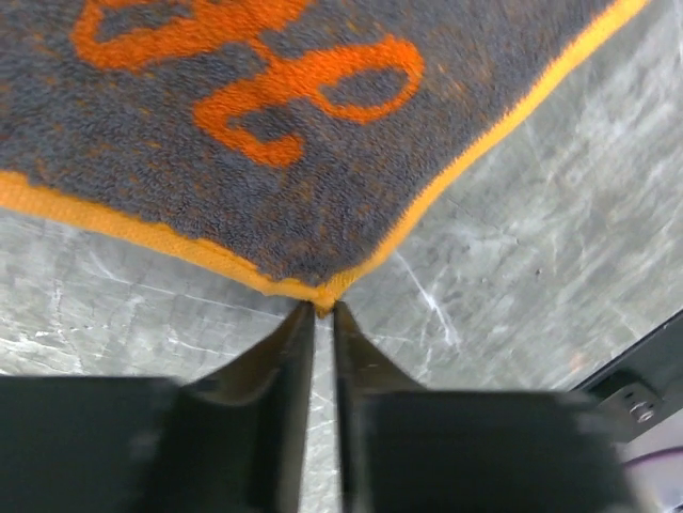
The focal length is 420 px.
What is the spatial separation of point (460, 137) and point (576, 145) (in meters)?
0.05

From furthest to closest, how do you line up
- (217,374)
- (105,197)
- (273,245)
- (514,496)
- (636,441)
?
1. (636,441)
2. (273,245)
3. (105,197)
4. (217,374)
5. (514,496)

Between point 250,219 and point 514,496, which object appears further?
point 250,219

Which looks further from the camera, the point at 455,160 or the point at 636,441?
the point at 636,441

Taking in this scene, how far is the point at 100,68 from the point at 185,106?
1.8 centimetres

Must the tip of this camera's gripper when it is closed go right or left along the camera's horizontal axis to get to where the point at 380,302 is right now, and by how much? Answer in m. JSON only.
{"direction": "right", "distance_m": 0.021}

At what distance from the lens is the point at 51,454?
0.03m

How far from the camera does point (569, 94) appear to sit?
4.92 inches

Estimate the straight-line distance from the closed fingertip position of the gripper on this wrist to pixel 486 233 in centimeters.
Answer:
6.5

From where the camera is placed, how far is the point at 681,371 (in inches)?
10.62

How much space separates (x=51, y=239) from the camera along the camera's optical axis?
0.365 feet

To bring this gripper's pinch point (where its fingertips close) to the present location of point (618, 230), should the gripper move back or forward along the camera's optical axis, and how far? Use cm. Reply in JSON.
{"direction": "forward", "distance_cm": 2.2}

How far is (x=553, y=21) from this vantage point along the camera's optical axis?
0.11 metres

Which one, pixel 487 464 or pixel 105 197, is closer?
pixel 487 464

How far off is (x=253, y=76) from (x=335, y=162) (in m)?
0.03

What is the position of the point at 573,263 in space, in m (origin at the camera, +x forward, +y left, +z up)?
(0.177, -0.100, -0.002)

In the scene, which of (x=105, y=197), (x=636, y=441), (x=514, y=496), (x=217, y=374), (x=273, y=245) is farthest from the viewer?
(x=636, y=441)

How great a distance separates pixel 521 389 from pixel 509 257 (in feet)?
0.37

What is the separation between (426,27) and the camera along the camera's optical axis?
0.10 m

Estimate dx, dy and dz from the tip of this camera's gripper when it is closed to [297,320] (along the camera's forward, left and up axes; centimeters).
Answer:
(-3.0, 0.6, 0.0)

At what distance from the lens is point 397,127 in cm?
11.3

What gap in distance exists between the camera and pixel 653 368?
0.26 metres

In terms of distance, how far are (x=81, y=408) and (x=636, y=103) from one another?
16.6 centimetres

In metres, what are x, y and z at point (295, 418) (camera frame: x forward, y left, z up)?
(0.084, 0.009, -0.032)

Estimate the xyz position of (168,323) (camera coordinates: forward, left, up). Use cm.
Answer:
(13.9, 5.8, -2.1)

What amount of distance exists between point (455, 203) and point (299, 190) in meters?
0.06

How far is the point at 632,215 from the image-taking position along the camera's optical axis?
0.17 metres
